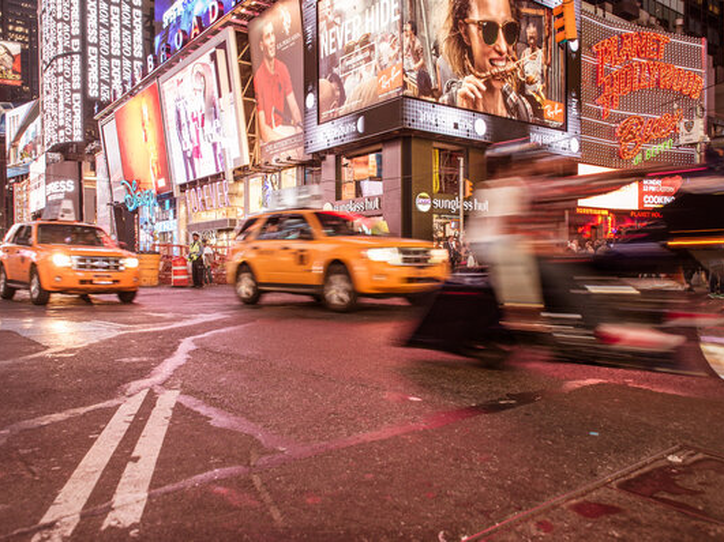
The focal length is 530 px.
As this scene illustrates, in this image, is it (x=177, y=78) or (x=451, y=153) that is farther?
(x=177, y=78)

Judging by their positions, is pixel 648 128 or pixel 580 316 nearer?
pixel 580 316

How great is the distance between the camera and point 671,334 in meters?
3.90

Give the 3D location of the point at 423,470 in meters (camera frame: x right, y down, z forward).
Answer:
(0.31, 1.00, 2.65)

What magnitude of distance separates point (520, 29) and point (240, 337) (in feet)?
91.0

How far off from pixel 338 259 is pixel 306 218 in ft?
4.55

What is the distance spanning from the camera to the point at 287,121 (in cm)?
3220

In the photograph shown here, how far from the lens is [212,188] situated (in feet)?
136

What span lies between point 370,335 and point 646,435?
4286 millimetres

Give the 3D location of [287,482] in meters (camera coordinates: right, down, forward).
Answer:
(-0.36, 1.01, 2.52)

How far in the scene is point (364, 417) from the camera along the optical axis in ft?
11.7

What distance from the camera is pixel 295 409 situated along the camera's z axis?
12.3ft

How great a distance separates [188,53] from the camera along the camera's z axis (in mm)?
41687

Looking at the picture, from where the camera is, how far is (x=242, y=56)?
3522 centimetres

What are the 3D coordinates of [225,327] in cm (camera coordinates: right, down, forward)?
(-205, 85, 800)

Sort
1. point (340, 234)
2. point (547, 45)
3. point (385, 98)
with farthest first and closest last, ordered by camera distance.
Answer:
point (547, 45), point (385, 98), point (340, 234)

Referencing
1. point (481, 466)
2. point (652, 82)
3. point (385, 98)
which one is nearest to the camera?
point (481, 466)

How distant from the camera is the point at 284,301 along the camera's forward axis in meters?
12.3

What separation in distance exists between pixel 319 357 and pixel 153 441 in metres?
2.62

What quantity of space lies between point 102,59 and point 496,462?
74681mm

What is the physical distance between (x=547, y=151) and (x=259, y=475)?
3.69m

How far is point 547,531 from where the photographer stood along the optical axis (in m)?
2.03

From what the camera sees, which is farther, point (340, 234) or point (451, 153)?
point (451, 153)
